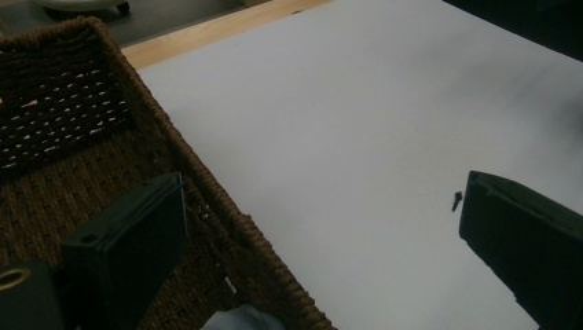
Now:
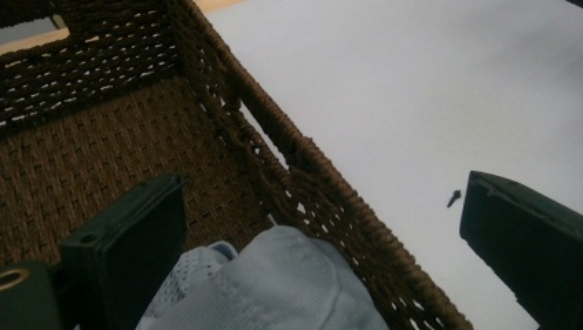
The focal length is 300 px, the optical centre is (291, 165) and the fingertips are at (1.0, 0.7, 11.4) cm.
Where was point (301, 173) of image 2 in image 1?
[243, 250]
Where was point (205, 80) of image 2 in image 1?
[151, 141]
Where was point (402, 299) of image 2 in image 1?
out of view
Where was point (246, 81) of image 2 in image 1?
[183, 153]
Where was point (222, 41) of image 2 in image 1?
[160, 109]
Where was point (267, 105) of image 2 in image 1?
[204, 179]
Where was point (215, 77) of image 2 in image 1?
[158, 141]
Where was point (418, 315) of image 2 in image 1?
out of view
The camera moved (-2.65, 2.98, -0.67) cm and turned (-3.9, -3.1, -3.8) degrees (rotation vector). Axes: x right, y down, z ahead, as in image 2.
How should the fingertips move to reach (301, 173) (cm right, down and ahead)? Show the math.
Same point in image 1: (243, 250)
Lens distortion: small
Corrected for the turn = (243, 250) rotated by (3.9, 3.1, 3.8) degrees = (255, 225)
Shift in y = 225 - 173 = 52 px
Pixels from centre = 225 - 165 = 60 px
Depth = (focal length · move down - pixels from centre · move ahead) / shift = (300 · 2.98 - 60 · (-0.67)) / 52 = (894 - (-40.2)) / 52 = 934.2 / 52 = 18.0 cm
Right of the camera = (x - centre x) · depth / focal length = (301 - 291) · 18.0 / 300 = 0.6 cm
Down from the camera = (y - centre y) · depth / focal length = (173 - 165) · 18.0 / 300 = 0.5 cm
From the fingertips = (right, down, depth) - fingertips = (0.6, 0.5, 18.0) - (1.0, 0.7, 11.4) = (-0.4, -0.2, 6.6) cm
Would closing now pinch that exact spot? no
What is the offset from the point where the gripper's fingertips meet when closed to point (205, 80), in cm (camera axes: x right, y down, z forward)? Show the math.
Same point in image 1: (151, 141)
Lens distortion: small
Corrected for the turn = (151, 141) rotated by (3.9, 3.1, 3.8) degrees = (172, 113)
Shift in x = 172 - 205 = -33 px
Pixels from centre = 172 - 291 = -119 px
Depth = (focal length · move right - pixels from centre · move ahead) / shift = (300 · (-2.65) - (-119) · (-0.67)) / (-33) = (-795 - 79.73) / (-33) = -874.73 / (-33) = 26.5 cm
Right of the camera = (x - centre x) · depth / focal length = (205 - 291) · 26.5 / 300 = -7.6 cm
Down from the camera = (y - centre y) · depth / focal length = (80 - 165) · 26.5 / 300 = -7.5 cm
From the fingertips = (right, down, depth) - fingertips = (-7.6, -7.5, 26.5) - (1.0, 0.7, 11.4) = (-8.6, -8.2, 15.1) cm
Would closing now pinch that exact spot? no
